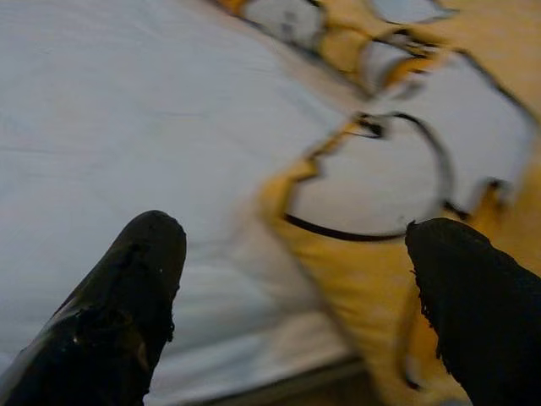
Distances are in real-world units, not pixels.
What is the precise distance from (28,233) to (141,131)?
0.110m

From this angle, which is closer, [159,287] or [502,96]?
[159,287]

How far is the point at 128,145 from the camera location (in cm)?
27.1

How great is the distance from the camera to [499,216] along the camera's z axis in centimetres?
24.0

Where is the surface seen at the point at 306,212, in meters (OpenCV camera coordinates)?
(0.025, 0.009, 0.235)

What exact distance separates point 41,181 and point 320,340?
0.791 feet

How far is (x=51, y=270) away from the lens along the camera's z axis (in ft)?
0.719

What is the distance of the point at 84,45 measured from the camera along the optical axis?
33.6cm

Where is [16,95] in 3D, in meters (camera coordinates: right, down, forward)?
(-0.208, -0.087, 0.283)

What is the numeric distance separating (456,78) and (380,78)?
2.75 inches

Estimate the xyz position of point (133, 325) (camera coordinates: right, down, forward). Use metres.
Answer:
(-0.025, 0.023, 0.065)

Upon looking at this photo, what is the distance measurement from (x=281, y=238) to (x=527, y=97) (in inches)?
8.17

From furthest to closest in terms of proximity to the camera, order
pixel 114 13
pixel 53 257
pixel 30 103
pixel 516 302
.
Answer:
pixel 114 13, pixel 30 103, pixel 53 257, pixel 516 302

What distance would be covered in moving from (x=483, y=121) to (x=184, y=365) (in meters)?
0.279

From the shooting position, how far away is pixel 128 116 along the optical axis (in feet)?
0.949

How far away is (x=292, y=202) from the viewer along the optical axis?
237 millimetres

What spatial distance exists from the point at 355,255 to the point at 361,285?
23mm

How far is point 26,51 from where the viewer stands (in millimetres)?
317

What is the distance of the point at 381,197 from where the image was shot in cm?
23.7

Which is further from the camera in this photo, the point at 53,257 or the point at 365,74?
the point at 365,74

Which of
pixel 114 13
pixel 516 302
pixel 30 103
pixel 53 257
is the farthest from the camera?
pixel 114 13

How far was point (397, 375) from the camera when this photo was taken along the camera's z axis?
0.261 m

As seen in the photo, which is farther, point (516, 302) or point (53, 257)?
point (53, 257)
